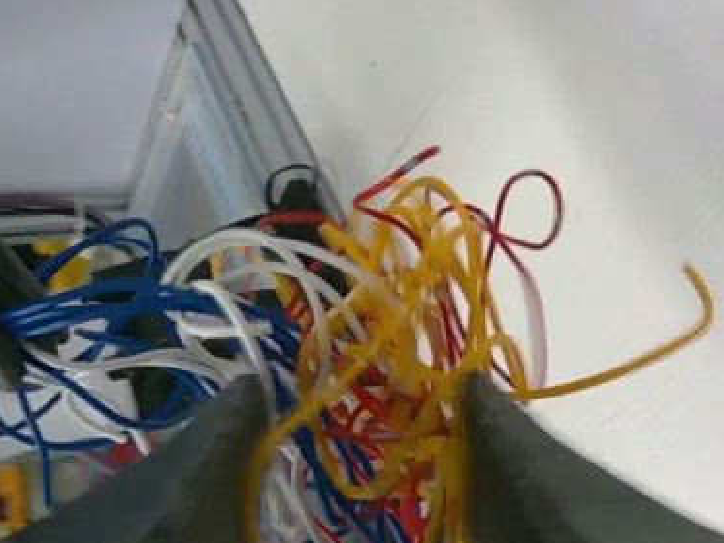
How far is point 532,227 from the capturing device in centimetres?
38.2

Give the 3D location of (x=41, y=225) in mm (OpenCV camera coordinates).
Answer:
(-296, -42, 777)

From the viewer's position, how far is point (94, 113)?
725 mm

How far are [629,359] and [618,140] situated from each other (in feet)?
0.29

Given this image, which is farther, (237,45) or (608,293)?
(237,45)

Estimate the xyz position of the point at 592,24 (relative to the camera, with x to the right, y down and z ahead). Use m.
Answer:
(0.095, -0.102, 0.345)

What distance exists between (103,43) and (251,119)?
164 millimetres

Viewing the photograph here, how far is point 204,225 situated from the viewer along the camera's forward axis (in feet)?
2.19

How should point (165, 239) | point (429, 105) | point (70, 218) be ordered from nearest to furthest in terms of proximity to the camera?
1. point (429, 105)
2. point (165, 239)
3. point (70, 218)

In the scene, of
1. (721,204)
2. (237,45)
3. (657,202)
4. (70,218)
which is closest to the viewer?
(721,204)

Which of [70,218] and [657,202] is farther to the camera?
[70,218]

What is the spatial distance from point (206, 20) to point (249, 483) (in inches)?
22.65

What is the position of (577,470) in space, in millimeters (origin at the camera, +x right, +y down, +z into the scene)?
(25, 23, 96)

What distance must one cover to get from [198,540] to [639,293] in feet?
0.93

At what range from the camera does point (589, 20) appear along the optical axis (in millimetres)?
346

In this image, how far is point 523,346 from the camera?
39.2cm

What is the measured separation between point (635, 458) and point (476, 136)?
0.547 ft

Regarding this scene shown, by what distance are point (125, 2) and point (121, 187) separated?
0.21 metres

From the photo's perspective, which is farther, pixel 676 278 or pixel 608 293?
pixel 608 293

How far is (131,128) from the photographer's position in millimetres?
759

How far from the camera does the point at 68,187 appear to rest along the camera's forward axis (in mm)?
783

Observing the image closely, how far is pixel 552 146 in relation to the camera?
1.208 ft

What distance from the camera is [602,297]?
35.2 centimetres
